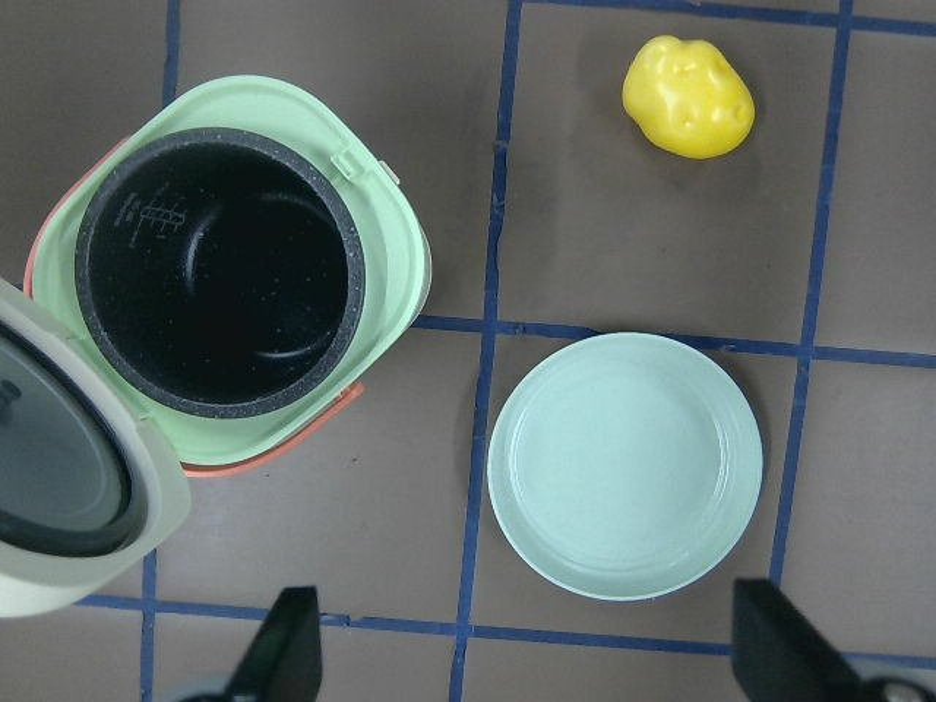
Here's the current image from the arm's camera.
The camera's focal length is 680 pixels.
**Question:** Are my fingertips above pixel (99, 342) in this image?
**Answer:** no

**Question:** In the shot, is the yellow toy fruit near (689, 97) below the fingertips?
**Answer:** no

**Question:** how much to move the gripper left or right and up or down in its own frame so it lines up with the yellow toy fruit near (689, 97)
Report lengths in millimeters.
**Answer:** right 130 / up 198

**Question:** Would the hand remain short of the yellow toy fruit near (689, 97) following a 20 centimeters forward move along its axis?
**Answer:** yes

